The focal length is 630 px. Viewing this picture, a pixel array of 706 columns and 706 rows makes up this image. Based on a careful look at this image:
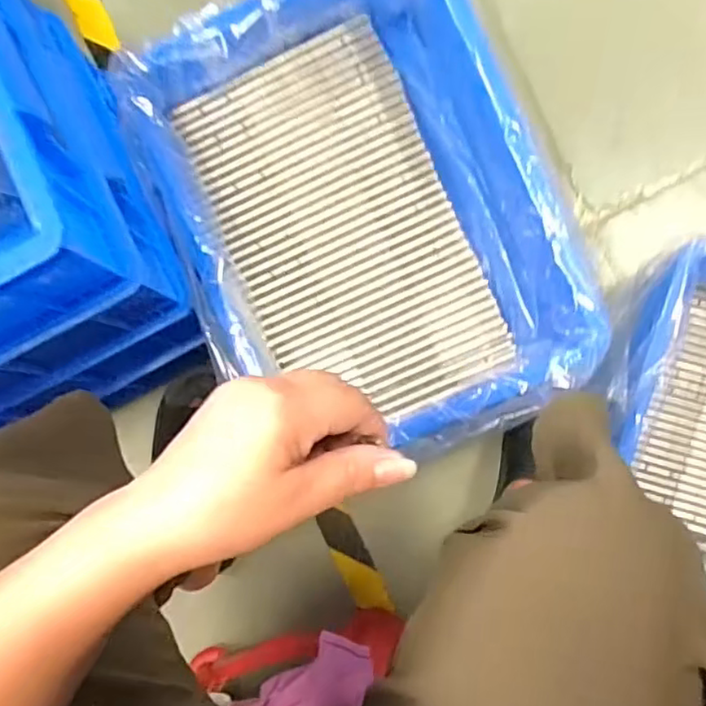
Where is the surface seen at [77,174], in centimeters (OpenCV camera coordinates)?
(-19.9, -12.3, 48.9)

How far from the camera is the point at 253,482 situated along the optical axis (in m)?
0.266

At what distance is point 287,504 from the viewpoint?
273mm

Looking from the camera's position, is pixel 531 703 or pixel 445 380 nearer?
pixel 531 703

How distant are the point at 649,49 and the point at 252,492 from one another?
0.921m

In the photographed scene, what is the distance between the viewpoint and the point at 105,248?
0.487 metres

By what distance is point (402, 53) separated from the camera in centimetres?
69.1

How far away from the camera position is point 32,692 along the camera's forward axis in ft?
0.853

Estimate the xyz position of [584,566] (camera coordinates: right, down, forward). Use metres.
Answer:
(0.108, 0.101, 0.281)

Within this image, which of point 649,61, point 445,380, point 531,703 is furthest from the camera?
point 649,61

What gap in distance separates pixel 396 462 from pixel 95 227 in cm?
31.9

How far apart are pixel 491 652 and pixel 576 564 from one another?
2.38 inches

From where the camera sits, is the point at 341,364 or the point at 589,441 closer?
the point at 589,441

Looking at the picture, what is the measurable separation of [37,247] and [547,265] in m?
0.405

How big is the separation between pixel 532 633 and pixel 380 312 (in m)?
0.383

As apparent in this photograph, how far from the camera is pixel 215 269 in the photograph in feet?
1.924

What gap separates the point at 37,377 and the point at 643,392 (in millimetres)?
585

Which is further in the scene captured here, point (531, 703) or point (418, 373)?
point (418, 373)

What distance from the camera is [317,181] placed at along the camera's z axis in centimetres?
63.6

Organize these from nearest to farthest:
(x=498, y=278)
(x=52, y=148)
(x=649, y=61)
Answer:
(x=52, y=148) → (x=498, y=278) → (x=649, y=61)

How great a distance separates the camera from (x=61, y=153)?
1.575 feet

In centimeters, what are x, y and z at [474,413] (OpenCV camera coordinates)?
(10.6, 5.6, 54.6)

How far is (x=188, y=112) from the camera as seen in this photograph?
661mm
